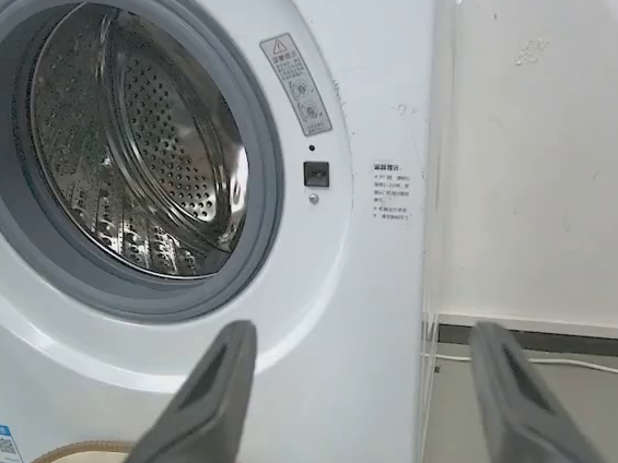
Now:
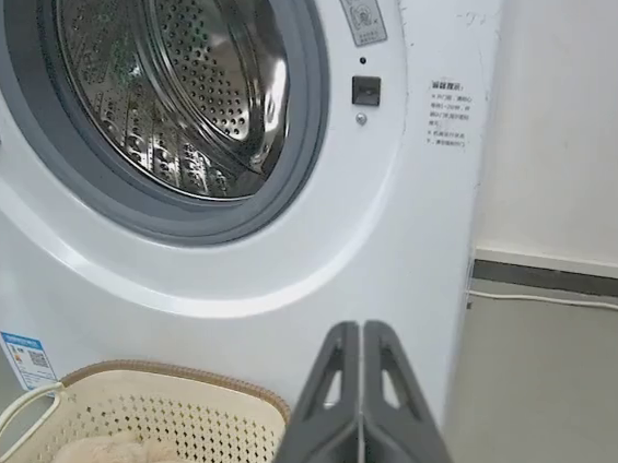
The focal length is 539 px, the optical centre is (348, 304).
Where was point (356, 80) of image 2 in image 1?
[306, 165]
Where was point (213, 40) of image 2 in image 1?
[180, 132]
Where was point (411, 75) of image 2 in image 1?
[355, 159]
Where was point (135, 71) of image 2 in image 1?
[105, 162]
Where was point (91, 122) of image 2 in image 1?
[62, 211]
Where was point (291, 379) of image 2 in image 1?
[264, 454]
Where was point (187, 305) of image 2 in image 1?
[156, 381]
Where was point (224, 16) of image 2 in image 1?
[190, 110]
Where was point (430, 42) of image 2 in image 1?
[369, 130]
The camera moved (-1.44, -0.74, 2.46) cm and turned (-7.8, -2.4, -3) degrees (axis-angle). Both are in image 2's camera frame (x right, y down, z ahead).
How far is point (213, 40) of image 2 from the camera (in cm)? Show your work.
Match in image 1: (180, 132)
Lens distortion: small
Corrected for the turn = (180, 132) rotated by (7.8, 2.4, 3) degrees = (207, 41)
Parallax in x = 207 − 213 = -6 px, too small to triangulate
Depth ≈ 76.9 cm
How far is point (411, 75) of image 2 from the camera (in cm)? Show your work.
Match in image 1: (355, 159)
Lens distortion: small
Corrected for the turn = (355, 159) rotated by (7.8, 2.4, 3) degrees = (388, 78)
Parallax in x = 388 − 411 = -23 px
Pixels from centre = 388 − 348 = 40 px
Depth = (focal length × move right − pixels from centre × move ahead) ÷ parallax = (539 × (-1.44) − 40 × 2.46) ÷ (-23) = (-776.16 − 98.4) ÷ (-23) = -874.56 ÷ (-23) = 38.0 cm
